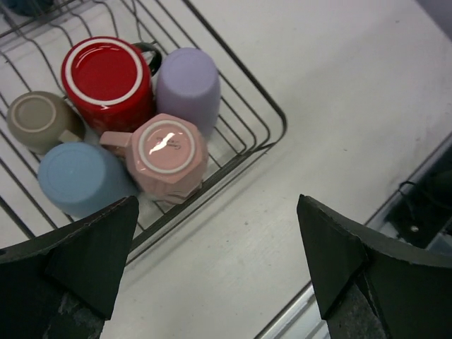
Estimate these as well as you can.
If the photo were rotated 180 degrees, would the light blue cup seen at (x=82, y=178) be to the left or right of the pink mug seen at (x=165, y=153)?
=> right
If you index the photo as a matrix with rows counted from the top, does the red mug seen at (x=106, y=72) sit in a later row than the light blue cup?
=> no
Would shifting the gripper slightly rightward, as seen by the camera, bring it nearer to the light blue cup?
=> no
Scanning the photo from right to left, which object comes up first: the red mug seen at (x=106, y=72) or the lavender tumbler?
=> the lavender tumbler
If a pointer moved straight across the picture from left to right, would it pass the red mug seen at (x=106, y=72) before the lavender tumbler?
=> yes
